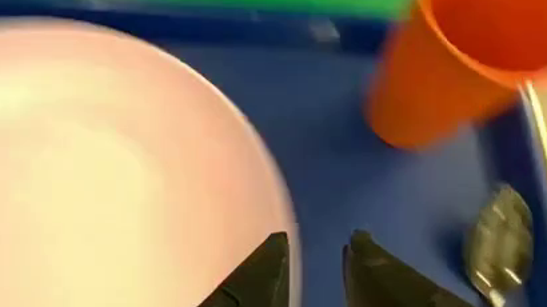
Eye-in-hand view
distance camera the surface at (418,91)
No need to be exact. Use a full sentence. Seen from the camera, the surface at (418,91) lies at a depth of 9 inches.
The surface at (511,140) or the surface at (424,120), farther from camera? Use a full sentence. Between the surface at (511,140) and the surface at (424,120), the one lying at greater depth is the surface at (511,140).
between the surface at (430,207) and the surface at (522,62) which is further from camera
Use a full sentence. Comparing the surface at (522,62) and the surface at (430,207), the more distant object is the surface at (430,207).
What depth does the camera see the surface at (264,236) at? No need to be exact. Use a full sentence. The distance between the lens and the surface at (264,236) is 9 inches.
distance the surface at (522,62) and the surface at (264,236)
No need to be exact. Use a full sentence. distance from the surface at (522,62) to the surface at (264,236) is roughly 6 inches
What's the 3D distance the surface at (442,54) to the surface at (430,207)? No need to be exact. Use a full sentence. The real-world distance between the surface at (442,54) and the surface at (430,207) is approximately 5 inches.
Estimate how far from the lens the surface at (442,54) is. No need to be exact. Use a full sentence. From where the picture was taken, the surface at (442,54) is about 8 inches away.
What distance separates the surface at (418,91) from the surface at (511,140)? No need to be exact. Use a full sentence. The distance from the surface at (418,91) to the surface at (511,140) is 4 inches.
